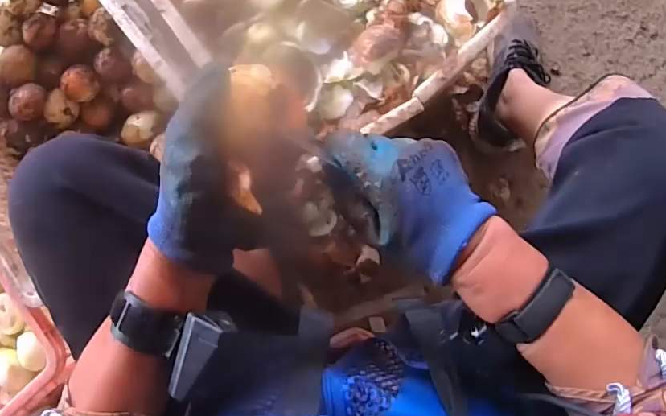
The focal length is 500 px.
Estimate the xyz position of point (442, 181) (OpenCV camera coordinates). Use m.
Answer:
(0.075, -0.017, 0.334)

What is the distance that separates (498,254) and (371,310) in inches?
18.40

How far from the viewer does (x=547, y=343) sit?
31.7 cm

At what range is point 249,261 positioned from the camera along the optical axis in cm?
64.4

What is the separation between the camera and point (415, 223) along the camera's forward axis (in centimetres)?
33.1

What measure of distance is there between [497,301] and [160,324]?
23.6 centimetres

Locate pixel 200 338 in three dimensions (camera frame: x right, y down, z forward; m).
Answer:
(-0.087, 0.089, 0.316)

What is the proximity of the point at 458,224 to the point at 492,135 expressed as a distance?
0.435m

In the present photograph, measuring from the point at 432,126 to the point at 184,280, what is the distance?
0.535 metres

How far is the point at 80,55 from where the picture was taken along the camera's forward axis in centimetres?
69.4

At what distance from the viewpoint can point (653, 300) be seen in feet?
1.185

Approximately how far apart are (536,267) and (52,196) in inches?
14.16

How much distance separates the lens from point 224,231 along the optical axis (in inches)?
13.93

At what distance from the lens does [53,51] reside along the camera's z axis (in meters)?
0.679

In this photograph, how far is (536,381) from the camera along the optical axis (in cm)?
33.6

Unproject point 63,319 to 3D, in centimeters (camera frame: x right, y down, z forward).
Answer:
(-22.7, 10.3, 37.4)

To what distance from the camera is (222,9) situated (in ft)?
1.886

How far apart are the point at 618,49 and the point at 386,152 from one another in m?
0.662
